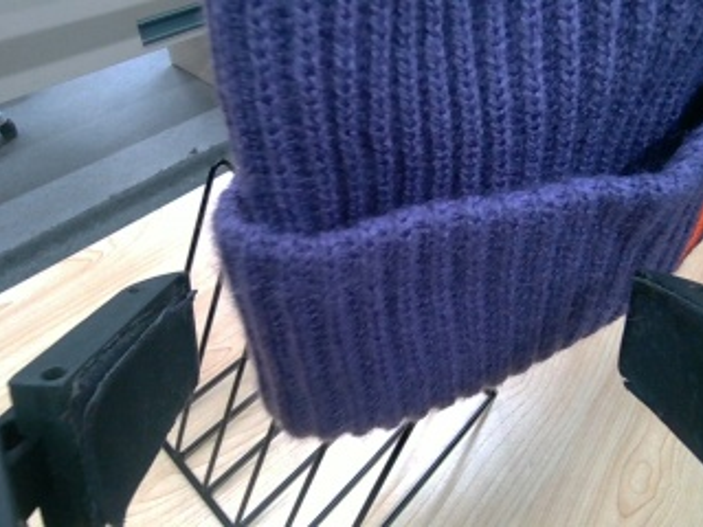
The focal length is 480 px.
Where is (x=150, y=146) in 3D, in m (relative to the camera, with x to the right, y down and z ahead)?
(-0.659, -0.385, 1.566)

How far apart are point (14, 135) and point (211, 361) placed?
5.473ft

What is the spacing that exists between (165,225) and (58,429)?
444 mm

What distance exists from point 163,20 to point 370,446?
140.5 centimetres

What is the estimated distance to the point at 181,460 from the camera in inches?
12.31

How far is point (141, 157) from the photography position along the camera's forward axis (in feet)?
5.01

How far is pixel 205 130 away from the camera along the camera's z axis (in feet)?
5.36

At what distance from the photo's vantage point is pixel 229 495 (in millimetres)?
303

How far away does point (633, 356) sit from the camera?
0.09m

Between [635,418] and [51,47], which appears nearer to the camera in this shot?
[635,418]

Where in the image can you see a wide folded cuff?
(440, 319)

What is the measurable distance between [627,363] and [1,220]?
63.26 inches

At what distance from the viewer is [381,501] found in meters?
0.30

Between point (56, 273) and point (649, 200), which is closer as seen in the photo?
point (649, 200)

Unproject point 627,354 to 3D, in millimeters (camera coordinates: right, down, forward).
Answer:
(51, 17, 88)

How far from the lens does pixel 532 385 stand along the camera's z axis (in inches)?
14.13

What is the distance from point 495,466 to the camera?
31.8 centimetres

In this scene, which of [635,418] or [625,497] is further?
[635,418]
